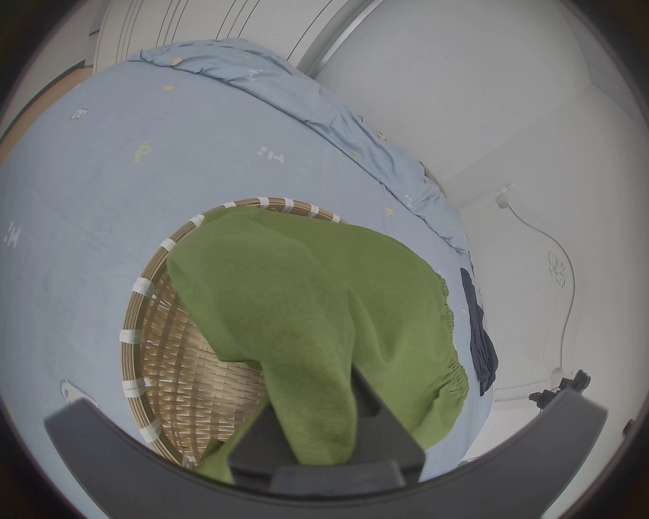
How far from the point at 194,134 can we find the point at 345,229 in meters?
0.281

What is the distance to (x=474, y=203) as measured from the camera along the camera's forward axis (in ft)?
3.678

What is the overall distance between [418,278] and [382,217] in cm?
28.7

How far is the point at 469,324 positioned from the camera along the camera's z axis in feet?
1.920

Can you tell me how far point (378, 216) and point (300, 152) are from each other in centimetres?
22.6

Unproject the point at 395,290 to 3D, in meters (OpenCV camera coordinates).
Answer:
(0.060, 0.026, 0.141)

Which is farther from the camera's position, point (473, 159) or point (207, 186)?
point (473, 159)

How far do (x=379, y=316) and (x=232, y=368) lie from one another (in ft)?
0.445

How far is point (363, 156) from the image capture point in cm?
47.0

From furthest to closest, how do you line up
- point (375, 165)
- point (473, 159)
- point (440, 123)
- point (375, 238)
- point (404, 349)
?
point (473, 159) → point (440, 123) → point (375, 165) → point (375, 238) → point (404, 349)

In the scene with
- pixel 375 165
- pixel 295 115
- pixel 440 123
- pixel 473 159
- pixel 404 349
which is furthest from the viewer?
pixel 473 159

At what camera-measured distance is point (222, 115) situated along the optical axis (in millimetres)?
245

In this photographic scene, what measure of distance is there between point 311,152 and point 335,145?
0.125 m

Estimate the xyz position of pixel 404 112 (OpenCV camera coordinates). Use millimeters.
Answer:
(624, -1151, 1042)

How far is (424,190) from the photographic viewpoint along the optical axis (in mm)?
625

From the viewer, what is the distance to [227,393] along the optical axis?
118 millimetres

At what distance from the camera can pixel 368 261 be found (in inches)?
5.79

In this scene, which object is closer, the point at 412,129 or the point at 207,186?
the point at 207,186

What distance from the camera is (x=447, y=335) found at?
171 mm

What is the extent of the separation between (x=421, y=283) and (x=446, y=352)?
0.097m

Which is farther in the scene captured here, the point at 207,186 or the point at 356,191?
the point at 356,191

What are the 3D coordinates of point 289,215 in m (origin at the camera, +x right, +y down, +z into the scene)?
(-0.030, -0.038, 0.145)

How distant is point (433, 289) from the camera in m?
0.178
